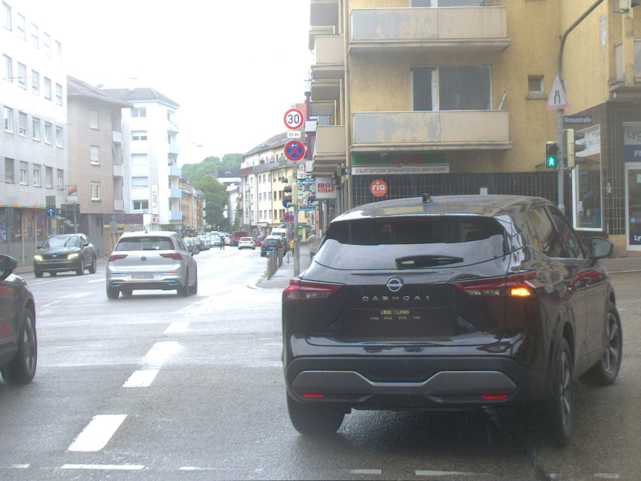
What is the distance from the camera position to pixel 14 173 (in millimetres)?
73309

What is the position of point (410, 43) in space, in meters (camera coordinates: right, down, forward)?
(2.51, -5.44, 38.10)

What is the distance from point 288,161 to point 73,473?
96.6 ft

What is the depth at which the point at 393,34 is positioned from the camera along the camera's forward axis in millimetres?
38139

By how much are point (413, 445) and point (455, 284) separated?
1053 mm

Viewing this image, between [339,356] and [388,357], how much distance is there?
31 centimetres

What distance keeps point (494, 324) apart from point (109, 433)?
3.11 metres

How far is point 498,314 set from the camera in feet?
26.3

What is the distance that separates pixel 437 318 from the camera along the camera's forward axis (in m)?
8.08

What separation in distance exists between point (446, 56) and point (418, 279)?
31846 millimetres

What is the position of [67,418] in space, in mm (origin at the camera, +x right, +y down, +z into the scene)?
(-1888, 1324, 10270)

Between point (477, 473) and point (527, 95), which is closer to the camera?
point (477, 473)

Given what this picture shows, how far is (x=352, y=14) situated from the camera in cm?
4623

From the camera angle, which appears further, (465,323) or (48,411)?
(48,411)

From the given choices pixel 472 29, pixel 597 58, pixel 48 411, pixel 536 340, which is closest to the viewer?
pixel 536 340

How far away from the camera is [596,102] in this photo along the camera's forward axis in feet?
119

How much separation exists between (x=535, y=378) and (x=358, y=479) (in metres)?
1.20

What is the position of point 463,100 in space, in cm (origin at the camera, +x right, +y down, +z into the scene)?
(416, -402, 3982)

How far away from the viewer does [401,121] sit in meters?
38.2

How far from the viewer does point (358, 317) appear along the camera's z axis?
321 inches

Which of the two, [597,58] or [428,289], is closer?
[428,289]

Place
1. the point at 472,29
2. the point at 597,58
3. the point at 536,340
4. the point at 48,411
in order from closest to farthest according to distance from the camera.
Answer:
the point at 536,340 → the point at 48,411 → the point at 597,58 → the point at 472,29

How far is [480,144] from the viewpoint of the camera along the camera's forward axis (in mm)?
38162
